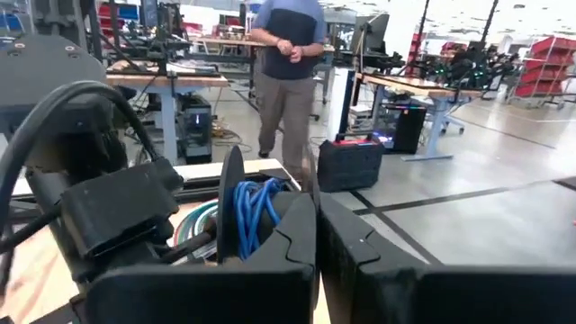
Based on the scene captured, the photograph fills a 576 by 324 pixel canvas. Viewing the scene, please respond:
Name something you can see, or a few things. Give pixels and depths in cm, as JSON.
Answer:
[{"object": "person", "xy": [288, 73], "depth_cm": 213.9}, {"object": "dark round disc", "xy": [229, 202], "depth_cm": 11.6}]

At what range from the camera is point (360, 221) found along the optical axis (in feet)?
0.262

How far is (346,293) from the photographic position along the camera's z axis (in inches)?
2.64

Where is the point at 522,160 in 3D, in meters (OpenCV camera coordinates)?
(2.634, 0.015, 3.212)

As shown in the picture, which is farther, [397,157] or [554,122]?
[554,122]

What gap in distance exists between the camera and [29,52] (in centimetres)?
18.1

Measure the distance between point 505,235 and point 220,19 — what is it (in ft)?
14.290

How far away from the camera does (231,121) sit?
3.764 meters

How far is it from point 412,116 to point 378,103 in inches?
22.34

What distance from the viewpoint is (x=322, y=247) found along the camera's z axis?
8.7 centimetres

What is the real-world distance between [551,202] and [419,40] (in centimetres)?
228.6

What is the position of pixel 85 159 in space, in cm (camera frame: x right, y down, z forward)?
(-13.3, 0.0, 18.8)

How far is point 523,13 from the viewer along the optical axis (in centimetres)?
434.3

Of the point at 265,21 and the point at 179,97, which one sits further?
the point at 179,97

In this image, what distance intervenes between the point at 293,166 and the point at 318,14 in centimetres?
118.7

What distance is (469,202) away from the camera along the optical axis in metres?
2.280

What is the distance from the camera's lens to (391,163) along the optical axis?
9.563 ft

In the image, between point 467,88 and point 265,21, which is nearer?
point 265,21
